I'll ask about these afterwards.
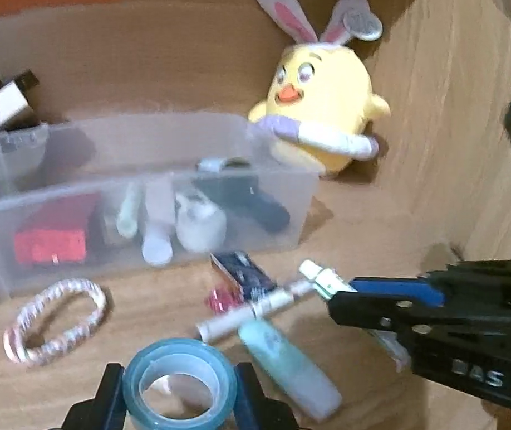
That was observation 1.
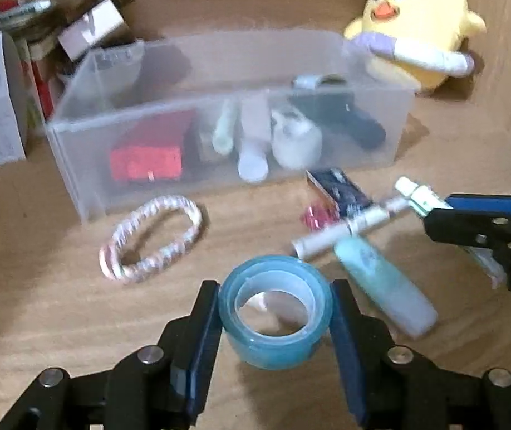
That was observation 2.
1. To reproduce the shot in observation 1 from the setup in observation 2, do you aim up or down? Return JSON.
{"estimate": "up"}
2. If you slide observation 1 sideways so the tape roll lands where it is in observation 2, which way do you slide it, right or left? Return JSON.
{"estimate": "right"}
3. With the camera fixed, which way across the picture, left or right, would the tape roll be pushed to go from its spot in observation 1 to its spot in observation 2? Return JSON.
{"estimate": "right"}
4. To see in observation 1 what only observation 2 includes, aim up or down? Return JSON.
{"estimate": "down"}
